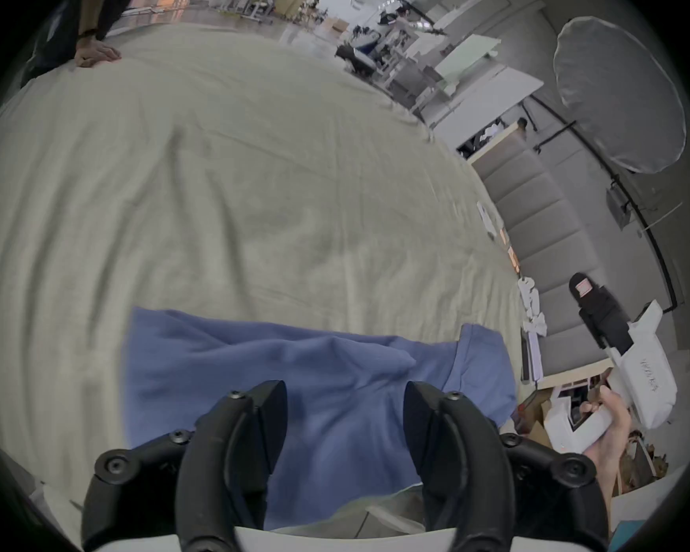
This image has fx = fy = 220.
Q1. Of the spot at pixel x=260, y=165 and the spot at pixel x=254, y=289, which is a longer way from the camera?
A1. spot at pixel x=260, y=165

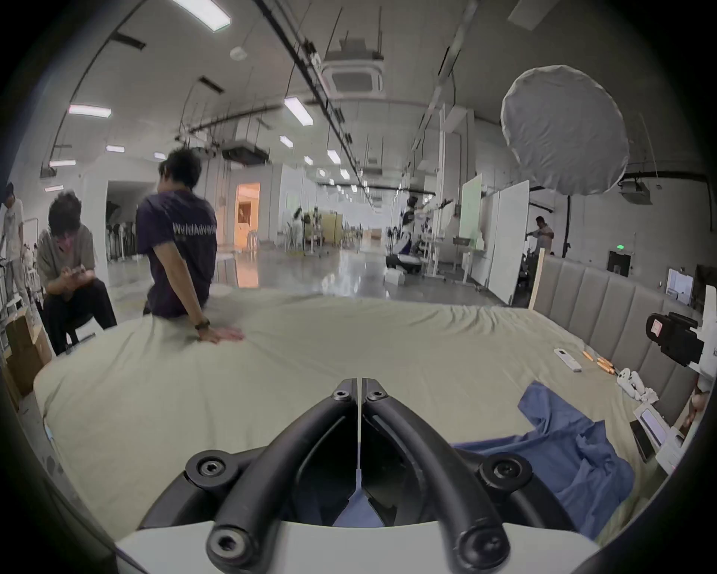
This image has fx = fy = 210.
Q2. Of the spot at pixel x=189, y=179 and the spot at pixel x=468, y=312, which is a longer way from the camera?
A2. spot at pixel x=468, y=312

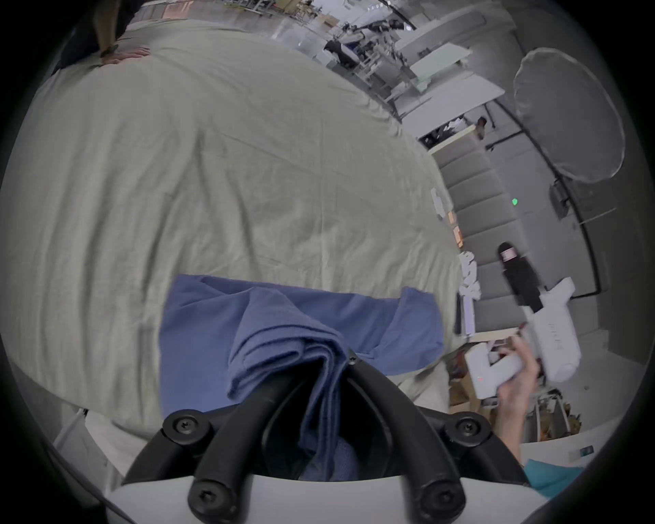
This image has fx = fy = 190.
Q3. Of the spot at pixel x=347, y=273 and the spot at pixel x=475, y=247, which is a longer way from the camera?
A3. spot at pixel x=475, y=247

